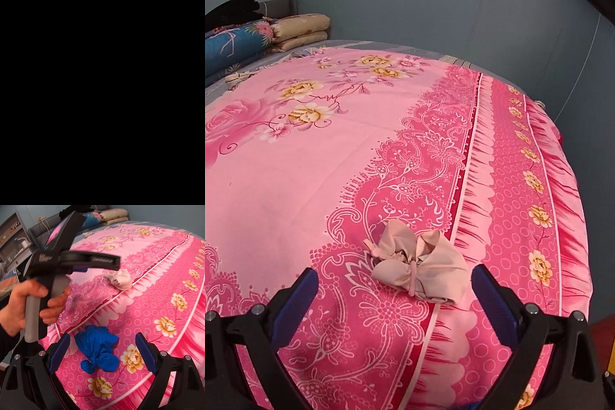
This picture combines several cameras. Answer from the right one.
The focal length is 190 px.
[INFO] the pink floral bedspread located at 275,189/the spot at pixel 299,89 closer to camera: The pink floral bedspread located at 275,189
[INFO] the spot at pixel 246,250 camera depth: 14.5 centimetres
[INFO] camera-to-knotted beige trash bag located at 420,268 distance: 14.5 centimetres
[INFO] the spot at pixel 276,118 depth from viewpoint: 29.0 centimetres
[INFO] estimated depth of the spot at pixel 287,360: 9.7 centimetres
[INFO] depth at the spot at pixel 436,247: 15.7 centimetres
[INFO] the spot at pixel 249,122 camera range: 27.3 centimetres
